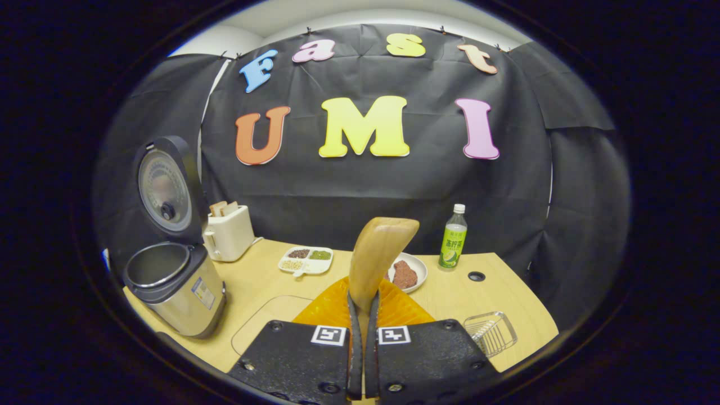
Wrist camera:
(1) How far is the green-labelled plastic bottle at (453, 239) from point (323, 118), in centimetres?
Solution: Taking depth into account, the green-labelled plastic bottle at (453, 239) and point (323, 118) are 68.7 cm apart.
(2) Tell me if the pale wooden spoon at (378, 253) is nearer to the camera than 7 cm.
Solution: No
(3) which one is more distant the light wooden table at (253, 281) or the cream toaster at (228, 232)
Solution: Comparing the light wooden table at (253, 281) with the cream toaster at (228, 232), the object at greater depth is the cream toaster.
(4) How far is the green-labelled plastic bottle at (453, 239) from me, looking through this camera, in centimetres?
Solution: The green-labelled plastic bottle at (453, 239) has a depth from the camera of 42.8 cm.
